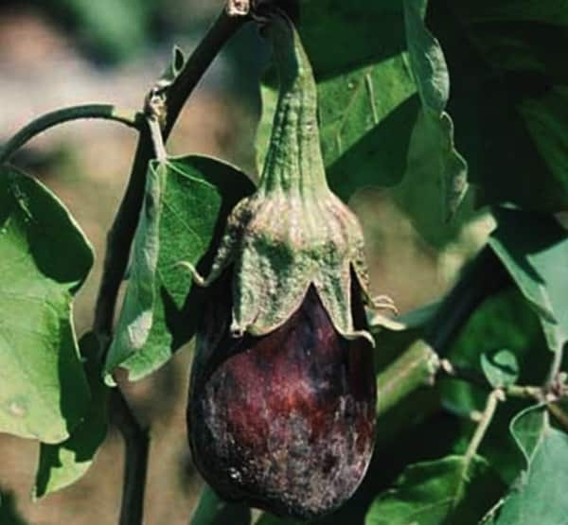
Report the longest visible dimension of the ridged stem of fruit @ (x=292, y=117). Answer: about 0.066 m
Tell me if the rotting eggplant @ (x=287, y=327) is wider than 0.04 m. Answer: yes
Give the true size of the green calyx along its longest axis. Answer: about 0.111 m
